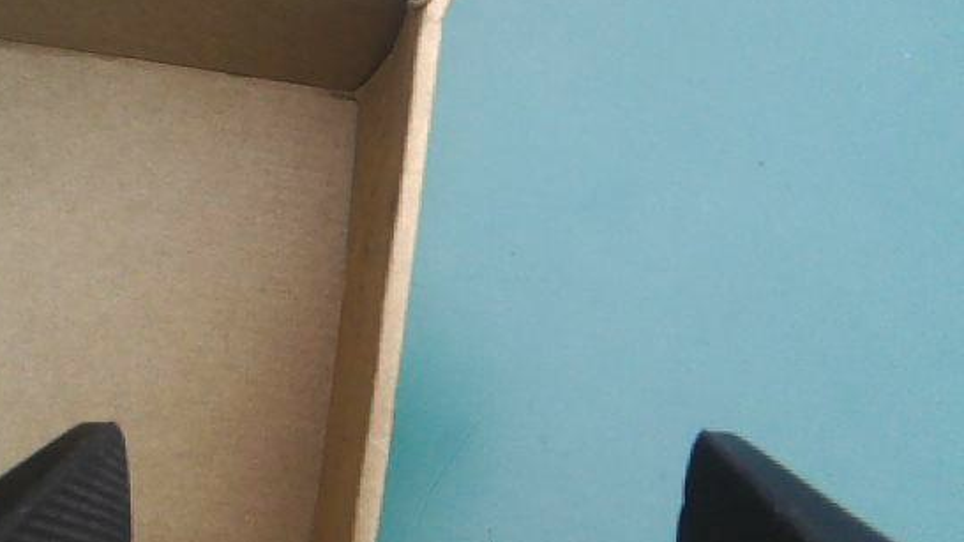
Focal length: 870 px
How far is the box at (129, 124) laterally from where the fingertips are?
A. left by 8.4 cm
B. right by 8.4 cm
A

To get the box straight ahead of the gripper, up or down in its camera view?
A. up
B. down
A

Determine if the end effector, advanced 12 cm along its pointing direction, would still be short of the box.
A. Yes
B. No
A

